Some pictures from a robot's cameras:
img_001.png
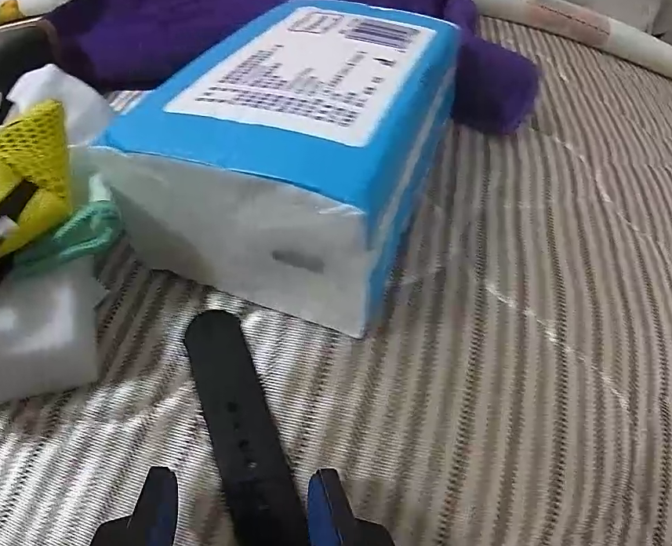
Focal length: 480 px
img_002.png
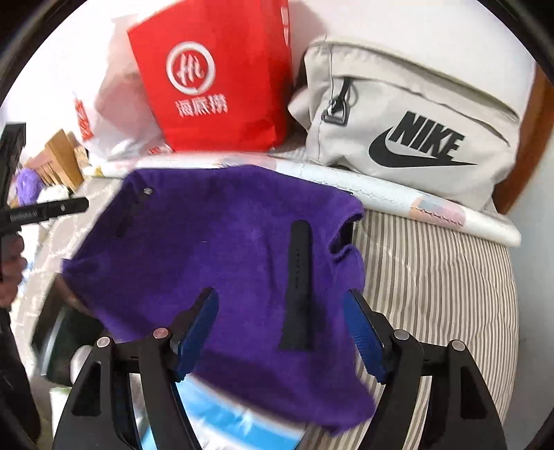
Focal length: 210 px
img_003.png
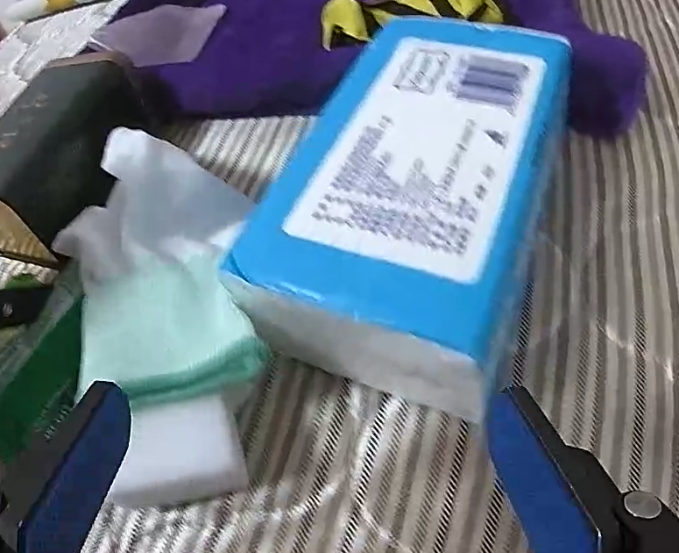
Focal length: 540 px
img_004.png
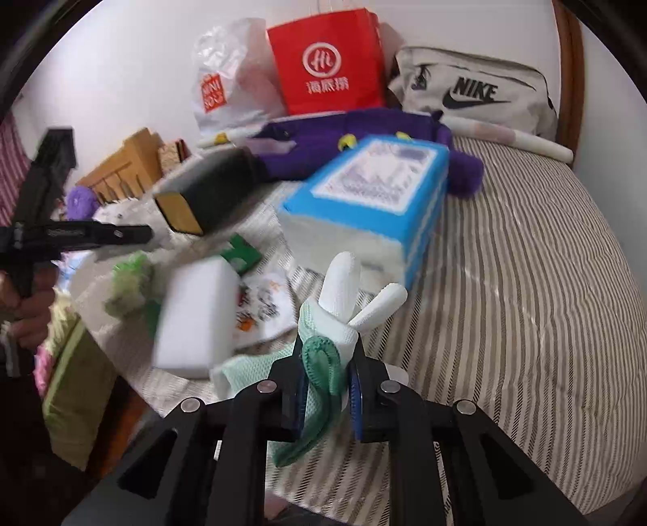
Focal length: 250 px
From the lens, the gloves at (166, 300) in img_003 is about 19.7 centimetres away.
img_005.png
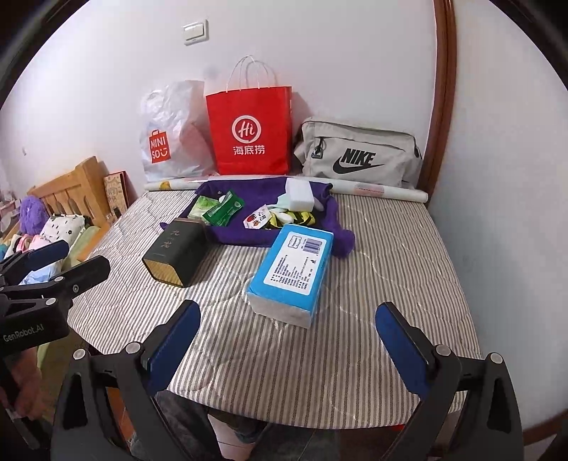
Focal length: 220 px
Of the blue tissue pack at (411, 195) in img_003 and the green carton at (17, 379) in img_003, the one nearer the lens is the blue tissue pack.
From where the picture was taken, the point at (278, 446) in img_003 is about 19.7 centimetres away.
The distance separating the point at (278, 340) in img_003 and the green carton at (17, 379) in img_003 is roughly 11.9 centimetres.
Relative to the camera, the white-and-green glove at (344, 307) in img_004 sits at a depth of 11.7 centimetres.
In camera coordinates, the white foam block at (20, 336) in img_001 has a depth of 11.8 centimetres.
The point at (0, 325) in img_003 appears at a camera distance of 19.6 centimetres.
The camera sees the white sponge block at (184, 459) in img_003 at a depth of 16.9 centimetres.
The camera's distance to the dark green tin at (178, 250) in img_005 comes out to 33.5 centimetres.
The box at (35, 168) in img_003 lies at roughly 23.9 centimetres from the camera.
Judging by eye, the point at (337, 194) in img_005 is 57.8 centimetres from the camera.
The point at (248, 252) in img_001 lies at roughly 14.1 centimetres from the camera.
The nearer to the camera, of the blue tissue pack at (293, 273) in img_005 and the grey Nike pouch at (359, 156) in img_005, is the blue tissue pack.
